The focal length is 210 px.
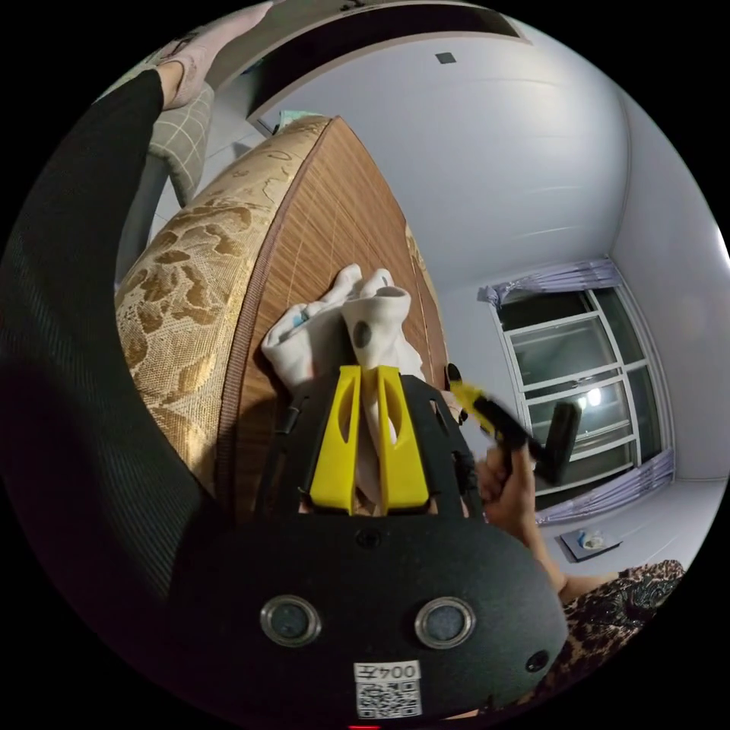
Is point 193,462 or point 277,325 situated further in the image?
point 277,325

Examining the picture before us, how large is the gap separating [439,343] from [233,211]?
154.6 centimetres

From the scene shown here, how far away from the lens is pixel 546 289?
2.339m

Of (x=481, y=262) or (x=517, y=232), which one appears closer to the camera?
(x=517, y=232)

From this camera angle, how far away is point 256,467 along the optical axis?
6.48 inches

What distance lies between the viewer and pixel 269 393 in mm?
198

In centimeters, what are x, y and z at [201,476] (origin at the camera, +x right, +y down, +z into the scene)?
(-12.7, 8.0, 12.3)

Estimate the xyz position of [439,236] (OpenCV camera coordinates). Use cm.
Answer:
(87.8, -165.2, 222.9)

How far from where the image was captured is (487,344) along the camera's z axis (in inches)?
106.97

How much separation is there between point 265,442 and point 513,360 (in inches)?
122.77

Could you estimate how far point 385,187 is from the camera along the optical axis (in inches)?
43.11

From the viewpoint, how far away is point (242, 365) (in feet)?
0.580

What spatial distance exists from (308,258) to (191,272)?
7.23 inches

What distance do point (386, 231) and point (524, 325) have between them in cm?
282.5

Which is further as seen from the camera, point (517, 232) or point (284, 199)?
point (517, 232)

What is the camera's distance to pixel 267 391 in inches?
7.69

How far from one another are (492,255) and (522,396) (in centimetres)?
193.5

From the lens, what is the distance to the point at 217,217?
0.180 m

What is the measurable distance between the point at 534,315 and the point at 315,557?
3.655m

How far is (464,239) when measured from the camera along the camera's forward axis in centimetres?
224.2

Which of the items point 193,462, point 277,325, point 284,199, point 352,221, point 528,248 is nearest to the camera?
point 193,462

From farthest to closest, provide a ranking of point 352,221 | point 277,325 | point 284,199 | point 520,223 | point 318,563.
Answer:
point 520,223
point 352,221
point 284,199
point 277,325
point 318,563

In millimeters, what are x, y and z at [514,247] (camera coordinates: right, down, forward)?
(1993, -1680, 2208)
